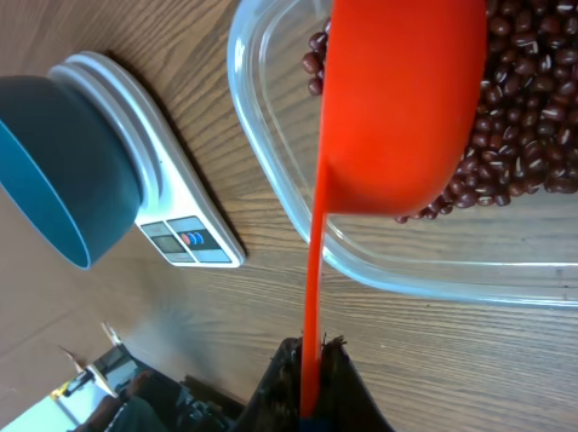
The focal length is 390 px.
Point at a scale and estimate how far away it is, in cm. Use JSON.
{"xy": [181, 223], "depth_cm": 36.8}
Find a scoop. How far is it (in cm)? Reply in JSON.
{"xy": [406, 46], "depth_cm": 8.8}
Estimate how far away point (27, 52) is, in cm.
44.2
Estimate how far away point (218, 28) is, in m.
0.238
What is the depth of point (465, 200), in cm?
15.6
